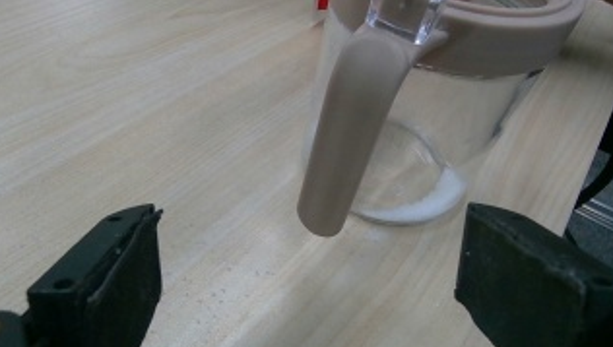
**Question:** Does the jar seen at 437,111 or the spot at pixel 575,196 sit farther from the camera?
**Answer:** Farther: the spot at pixel 575,196

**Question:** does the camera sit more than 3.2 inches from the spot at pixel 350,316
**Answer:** yes

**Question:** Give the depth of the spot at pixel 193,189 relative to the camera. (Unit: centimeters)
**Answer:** It's roughly 18.3 centimeters from the lens.

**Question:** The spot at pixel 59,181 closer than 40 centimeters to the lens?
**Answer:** yes

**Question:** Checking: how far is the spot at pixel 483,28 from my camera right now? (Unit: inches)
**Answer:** 4.7 inches or so.

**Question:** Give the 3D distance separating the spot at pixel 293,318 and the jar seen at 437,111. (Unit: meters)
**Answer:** Around 0.087 meters, point to point.

